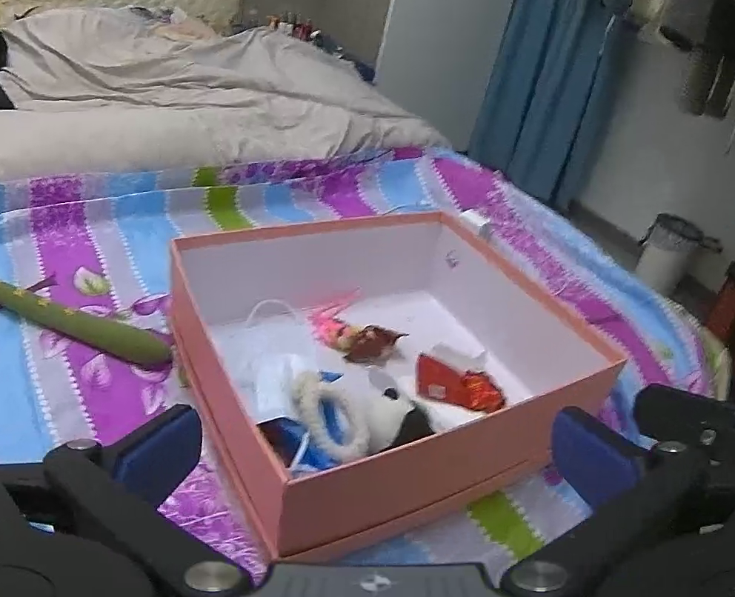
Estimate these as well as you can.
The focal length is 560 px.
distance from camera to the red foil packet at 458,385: 562 millimetres
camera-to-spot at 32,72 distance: 941 millimetres
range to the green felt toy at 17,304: 537 millimetres
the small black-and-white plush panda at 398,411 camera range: 468 millimetres
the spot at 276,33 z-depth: 1389 millimetres
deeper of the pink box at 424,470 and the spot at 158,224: the spot at 158,224
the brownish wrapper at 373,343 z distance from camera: 597 millimetres
